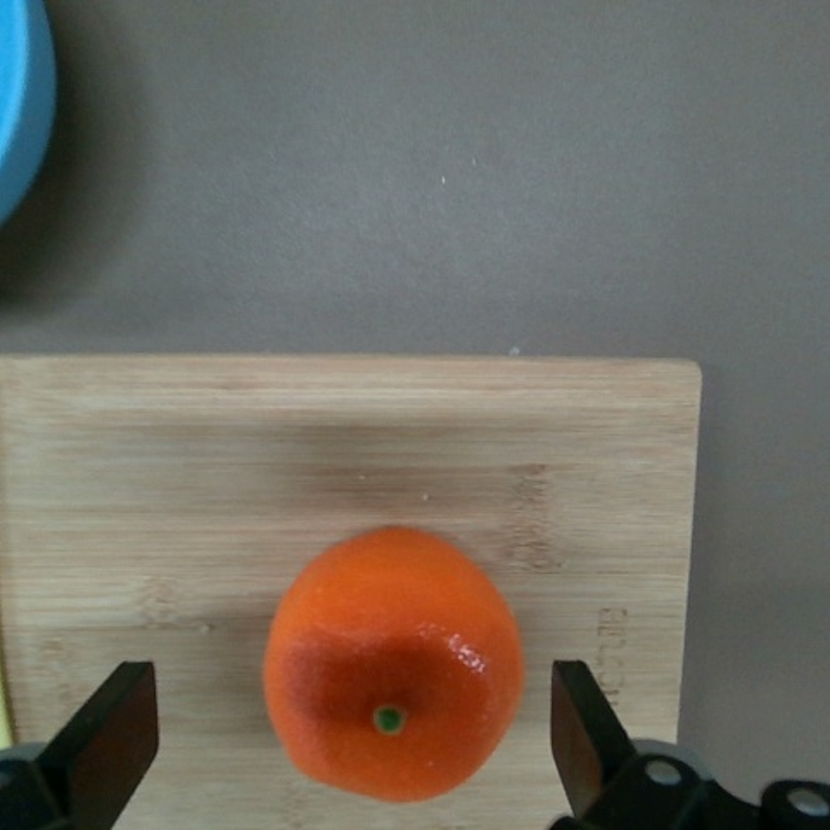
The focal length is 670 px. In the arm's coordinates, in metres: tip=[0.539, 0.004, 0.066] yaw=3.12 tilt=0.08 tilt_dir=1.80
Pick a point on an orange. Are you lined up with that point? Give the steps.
Orange: pixel (395, 652)
Spot straight below the gripper: (356, 667)
Gap right in the picture ≈ 0.009 m
Gap up in the picture ≈ 0.004 m
Picture right, in the arm's axes = (cos(yaw), sin(yaw)) = (cos(3.12), sin(3.12)) = (-1.000, 0.022)
Picture up, in the arm's axes = (-sin(yaw), cos(yaw)) = (-0.022, -1.000)
Move = gap right · picture right + gap up · picture up = 0.009 · (-1.000, 0.022) + 0.004 · (-0.022, -1.000) = (-0.009, -0.004) m
Goal = tip + move = (0.539, 0.004) + (-0.009, -0.004) = (0.530, 0.000) m
Distance to move = √((-0.009)² + (-0.004)²) = 0.010 m
Lined up (within 0.02 m)? 0.010 < 0.02, so yes
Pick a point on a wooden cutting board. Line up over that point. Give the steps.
Wooden cutting board: pixel (172, 488)
Spot straight below the gripper: (356, 667)
Gap right in the picture ≈ -0.061 m
Gap up in the picture ≈ 0.034 m
Picture right, in the arm's axes = (cos(yaw), sin(yaw)) = (cos(3.12), sin(3.12)) = (-1.000, 0.022)
Picture up, in the arm's axes = (-sin(yaw), cos(yaw)) = (-0.022, -1.000)
Move = gap right · picture right + gap up · picture up = -0.061 · (-1.000, 0.022) + 0.034 · (-0.022, -1.000) = (0.060, -0.035) m
Goal = tip + move = (0.539, 0.004) + (0.060, -0.035) = (0.599, -0.031) m
Distance to move = √(0.060² + (-0.035)²) = 0.069 m
Already lined up (within 0.02 m)? 0.069 ≥ 0.02, so no
